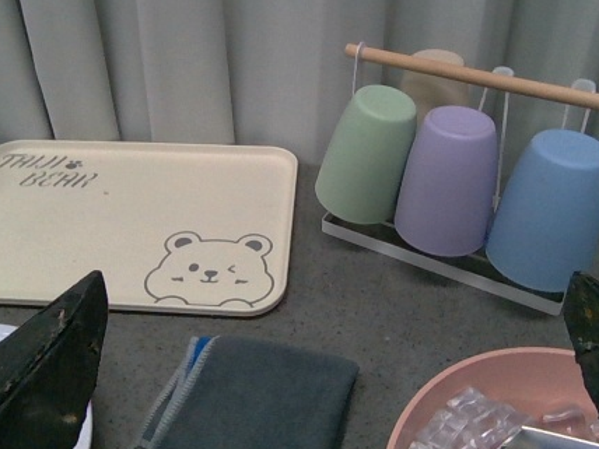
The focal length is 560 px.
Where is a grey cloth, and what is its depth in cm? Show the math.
Pixel: (248, 413)
Edges: (153, 412), (344, 412)
Apparent span = 344 - 153 = 191 px
Real span ~ 13.3 cm
Distance = focal length * real span / apparent span = 560 * 13.3 / 191 = 39.0 cm
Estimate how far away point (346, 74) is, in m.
0.617
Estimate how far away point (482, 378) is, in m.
0.312
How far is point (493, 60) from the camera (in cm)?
62.5
